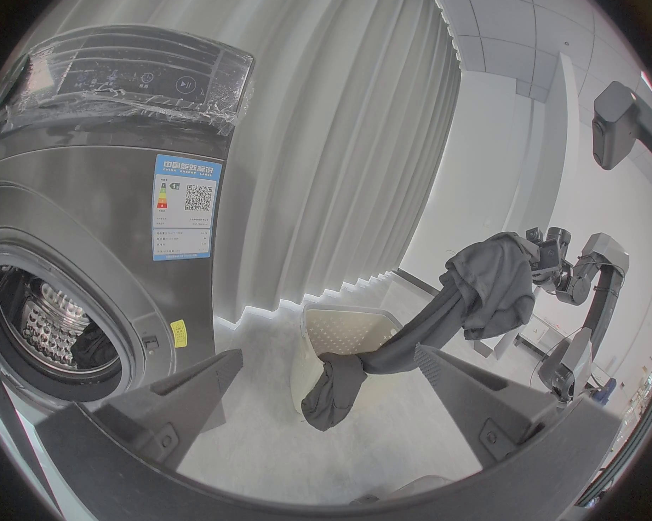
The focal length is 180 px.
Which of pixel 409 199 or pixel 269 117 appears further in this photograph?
pixel 409 199

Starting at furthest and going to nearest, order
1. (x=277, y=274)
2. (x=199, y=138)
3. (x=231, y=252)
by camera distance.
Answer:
(x=277, y=274) > (x=231, y=252) > (x=199, y=138)

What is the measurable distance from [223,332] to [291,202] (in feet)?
2.190

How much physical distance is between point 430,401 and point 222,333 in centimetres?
105.1

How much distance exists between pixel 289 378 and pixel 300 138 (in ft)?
3.187

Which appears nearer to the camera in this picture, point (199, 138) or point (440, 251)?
point (199, 138)

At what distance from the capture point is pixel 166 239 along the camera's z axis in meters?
0.154

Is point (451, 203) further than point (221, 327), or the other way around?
point (451, 203)

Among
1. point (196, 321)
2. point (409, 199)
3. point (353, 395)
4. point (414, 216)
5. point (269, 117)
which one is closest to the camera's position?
point (196, 321)

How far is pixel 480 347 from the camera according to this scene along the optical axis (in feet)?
3.715

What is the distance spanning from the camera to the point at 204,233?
0.597 ft

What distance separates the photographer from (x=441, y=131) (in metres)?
1.425

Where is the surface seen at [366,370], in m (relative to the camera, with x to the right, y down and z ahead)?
(0.103, 0.277, 0.415)

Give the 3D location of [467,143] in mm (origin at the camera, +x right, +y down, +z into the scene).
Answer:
(1590, -1305, 1509)

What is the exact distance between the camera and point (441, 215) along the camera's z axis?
6.113 ft

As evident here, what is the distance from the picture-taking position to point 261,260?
2.756ft

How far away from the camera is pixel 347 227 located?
110.0 cm

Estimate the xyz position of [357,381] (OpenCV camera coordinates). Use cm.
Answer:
(7.7, 29.2, 39.3)

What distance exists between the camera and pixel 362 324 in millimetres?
713

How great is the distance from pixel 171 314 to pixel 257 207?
549mm

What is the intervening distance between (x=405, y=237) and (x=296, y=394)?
174.2 centimetres

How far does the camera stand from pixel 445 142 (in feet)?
5.151

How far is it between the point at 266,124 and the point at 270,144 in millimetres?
71
